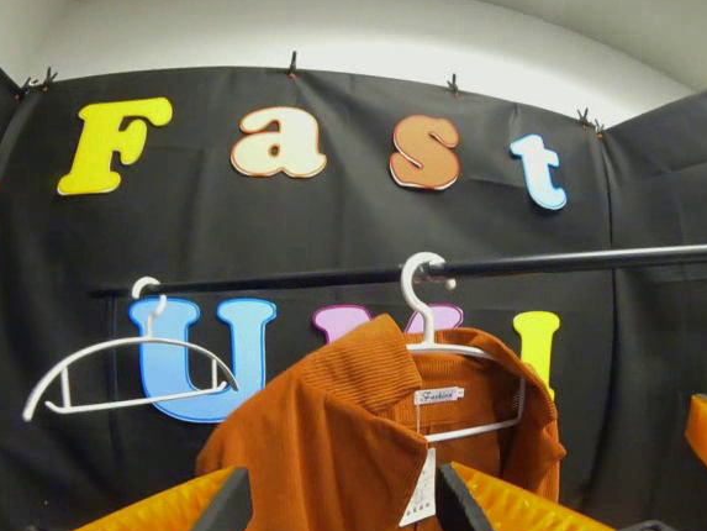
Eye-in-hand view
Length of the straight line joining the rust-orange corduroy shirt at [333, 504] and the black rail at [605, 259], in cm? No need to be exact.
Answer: 34
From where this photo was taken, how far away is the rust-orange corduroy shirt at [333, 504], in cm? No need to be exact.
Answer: 28
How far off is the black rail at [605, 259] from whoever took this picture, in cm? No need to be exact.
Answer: 30
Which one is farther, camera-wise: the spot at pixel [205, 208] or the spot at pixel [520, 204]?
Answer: spot at pixel [520, 204]
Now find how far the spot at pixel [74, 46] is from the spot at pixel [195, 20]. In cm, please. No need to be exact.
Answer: 63
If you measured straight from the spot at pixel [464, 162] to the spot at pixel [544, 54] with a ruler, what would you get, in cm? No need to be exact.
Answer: 134
